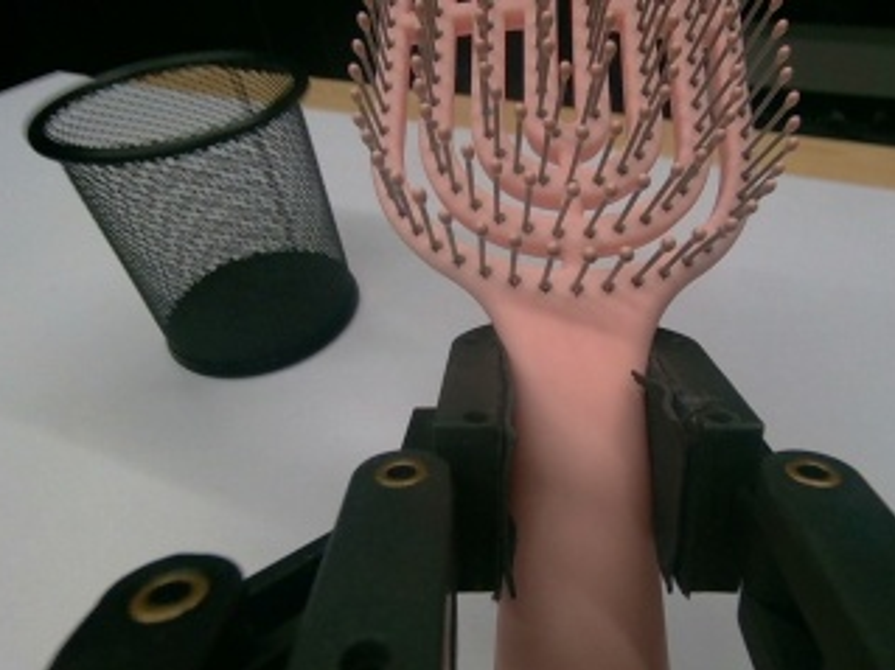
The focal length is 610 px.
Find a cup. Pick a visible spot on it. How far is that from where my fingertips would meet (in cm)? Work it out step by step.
Where the fingertips would meet: at (566, 371), depth ~ 11.2 cm
Cup: at (178, 141), depth ~ 18.0 cm
Forward = object depth - fingertip depth = 18.0 - 11.2 = 6.8 cm
Right of the fingertips ~ -11.0 cm
Down from the fingertips ~ -6.4 cm
Distance = sqrt(forward**2 + right**2 + down**2) = sqrt(6.8**2 + (-11.0)**2 + (-6.4)**2) = 14.4 cm
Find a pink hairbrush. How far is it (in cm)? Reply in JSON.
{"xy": [551, 206], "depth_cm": 9.0}
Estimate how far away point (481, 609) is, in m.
0.171
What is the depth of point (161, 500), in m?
0.202
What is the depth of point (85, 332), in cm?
27.0
